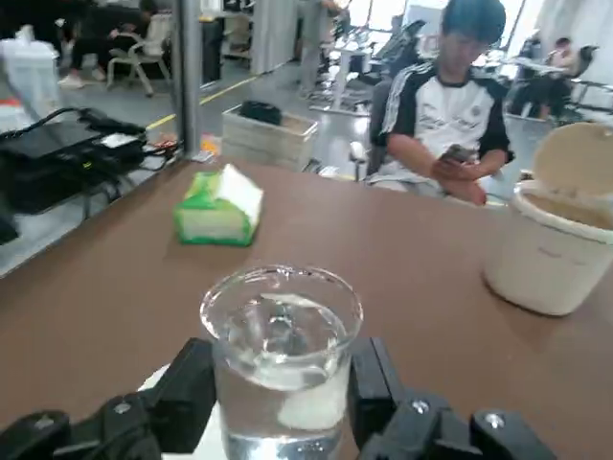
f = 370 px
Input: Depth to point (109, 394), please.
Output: about 313 mm
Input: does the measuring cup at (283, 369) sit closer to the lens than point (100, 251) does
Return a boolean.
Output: true
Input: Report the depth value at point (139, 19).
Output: about 3766 mm
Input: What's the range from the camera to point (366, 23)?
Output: about 4967 mm
